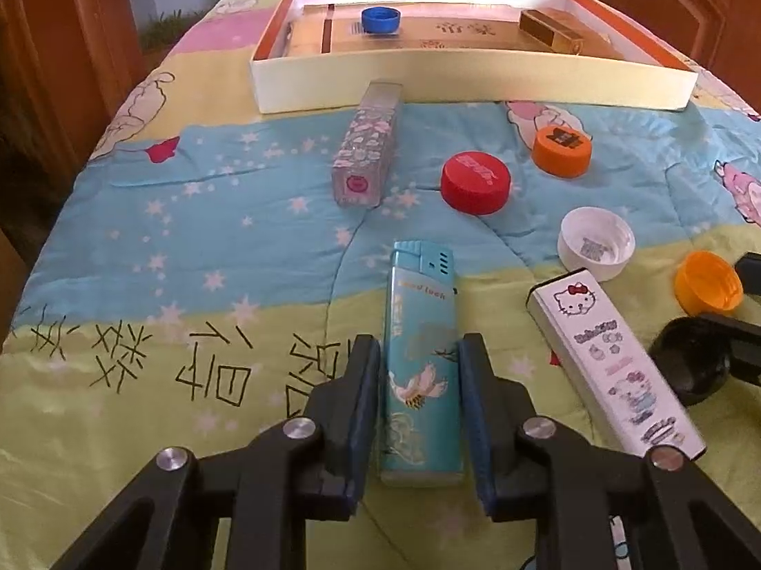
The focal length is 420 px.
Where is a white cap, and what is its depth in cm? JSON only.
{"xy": [596, 236], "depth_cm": 15.7}
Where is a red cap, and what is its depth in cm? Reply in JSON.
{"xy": [475, 182], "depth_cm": 17.3}
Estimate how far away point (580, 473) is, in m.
0.064
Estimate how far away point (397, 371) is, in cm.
11.4
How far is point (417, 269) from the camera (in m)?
0.139
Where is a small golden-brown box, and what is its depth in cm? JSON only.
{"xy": [551, 32], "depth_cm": 30.0}
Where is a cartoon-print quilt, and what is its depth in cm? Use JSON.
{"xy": [205, 225], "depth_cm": 16.1}
